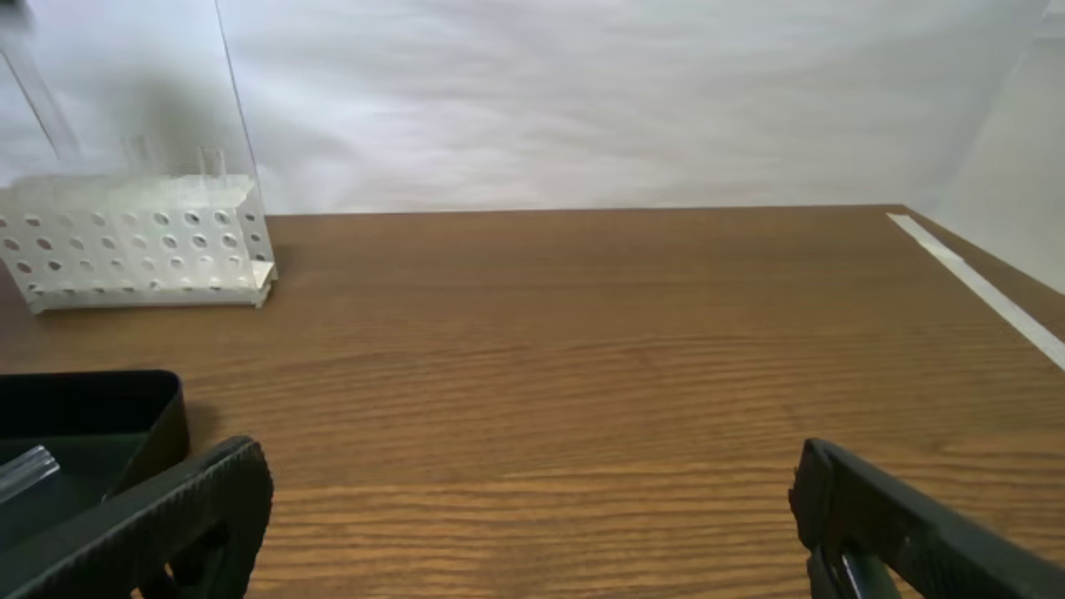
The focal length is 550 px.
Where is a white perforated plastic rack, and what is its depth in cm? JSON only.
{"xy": [130, 240], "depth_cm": 41.2}
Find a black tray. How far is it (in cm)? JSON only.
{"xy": [102, 416], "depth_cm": 31.6}
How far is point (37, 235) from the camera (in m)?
0.402
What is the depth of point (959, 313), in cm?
47.5
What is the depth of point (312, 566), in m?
0.261
